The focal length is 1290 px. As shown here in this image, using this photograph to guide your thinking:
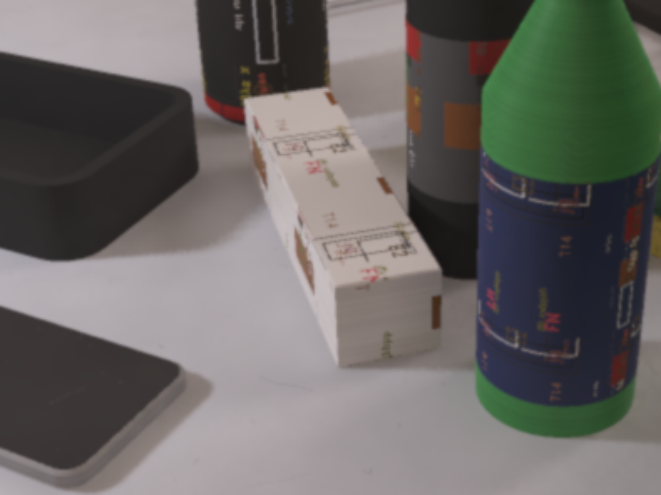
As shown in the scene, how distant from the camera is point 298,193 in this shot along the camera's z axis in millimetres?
575

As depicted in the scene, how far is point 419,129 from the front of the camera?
0.559 meters

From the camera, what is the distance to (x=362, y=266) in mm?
521

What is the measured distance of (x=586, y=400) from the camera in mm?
478

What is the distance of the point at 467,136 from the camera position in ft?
1.790

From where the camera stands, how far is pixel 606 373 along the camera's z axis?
475mm

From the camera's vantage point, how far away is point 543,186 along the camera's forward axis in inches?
17.07

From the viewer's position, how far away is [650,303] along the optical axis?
0.561 meters

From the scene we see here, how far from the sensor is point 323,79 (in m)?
0.727
